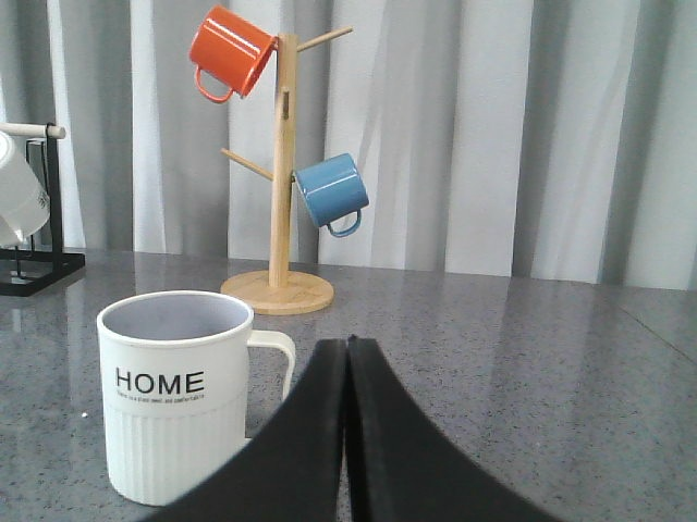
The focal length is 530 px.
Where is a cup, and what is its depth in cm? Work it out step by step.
Location: (231, 48)
Opposite edges: (193, 40), (257, 76)
Size in the image = sqrt((257 - 193)**2 + (76 - 40)**2) = 73 px
Actual size ~ 7.2 cm
Depth = focal length * actual size / size in the image = 530 * 7.2 / 73 = 52.3 cm
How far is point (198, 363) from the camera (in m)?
0.272
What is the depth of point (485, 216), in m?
0.760
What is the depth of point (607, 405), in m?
0.432
